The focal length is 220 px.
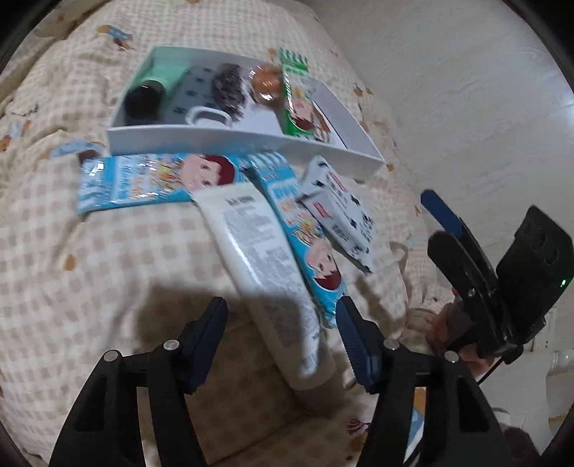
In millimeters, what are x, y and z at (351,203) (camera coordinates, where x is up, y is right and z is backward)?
(35, 58, -174)

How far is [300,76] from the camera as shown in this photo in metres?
0.194

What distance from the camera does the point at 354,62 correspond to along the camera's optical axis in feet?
2.087

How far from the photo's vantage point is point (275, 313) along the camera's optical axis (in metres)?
0.117

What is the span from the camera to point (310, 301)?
0.428 feet

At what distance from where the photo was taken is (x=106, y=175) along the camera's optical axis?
0.343 feet

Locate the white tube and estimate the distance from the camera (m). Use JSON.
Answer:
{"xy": [267, 273], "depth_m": 0.121}

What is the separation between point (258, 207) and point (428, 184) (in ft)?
2.244

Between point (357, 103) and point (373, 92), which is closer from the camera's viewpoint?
point (357, 103)

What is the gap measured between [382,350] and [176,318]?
0.334 feet

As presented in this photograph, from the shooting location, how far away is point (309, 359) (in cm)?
11.6

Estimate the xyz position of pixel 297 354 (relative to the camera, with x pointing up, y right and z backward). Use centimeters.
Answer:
(-6.2, 0.9, -11.5)

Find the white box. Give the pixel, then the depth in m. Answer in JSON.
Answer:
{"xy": [236, 142], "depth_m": 0.142}

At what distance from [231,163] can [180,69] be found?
175mm

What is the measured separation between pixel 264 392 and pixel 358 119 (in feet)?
1.307

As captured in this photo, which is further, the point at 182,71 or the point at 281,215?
the point at 182,71

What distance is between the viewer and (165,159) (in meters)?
0.124

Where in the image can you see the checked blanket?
(89, 251)

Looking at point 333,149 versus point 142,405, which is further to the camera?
point 333,149

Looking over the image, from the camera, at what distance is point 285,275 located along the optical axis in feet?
0.408
